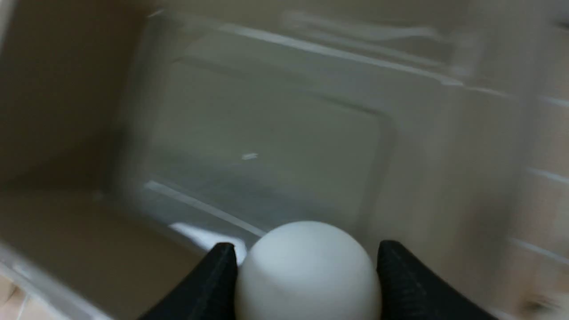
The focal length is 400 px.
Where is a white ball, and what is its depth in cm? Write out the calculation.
Position in the image: (307, 278)
Endpoints: (239, 270), (374, 270)
Apparent size = 374 - 239 = 135 px
True size: about 3.7 cm
Depth = focal length * true size / apparent size = 400 * 3.7 / 135 = 11.0 cm
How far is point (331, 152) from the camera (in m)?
0.255
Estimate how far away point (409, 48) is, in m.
0.241
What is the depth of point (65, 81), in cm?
28.5
